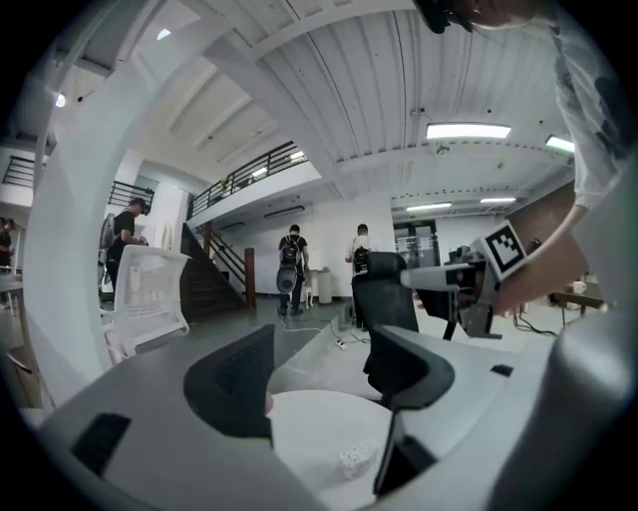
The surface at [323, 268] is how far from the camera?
About 3.61 m.
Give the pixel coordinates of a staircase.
[211, 279]
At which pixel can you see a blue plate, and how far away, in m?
I'd need a view that shows the blue plate, and this one doesn't.
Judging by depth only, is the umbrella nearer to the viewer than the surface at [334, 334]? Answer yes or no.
I can't tell, because I don't see any umbrella.
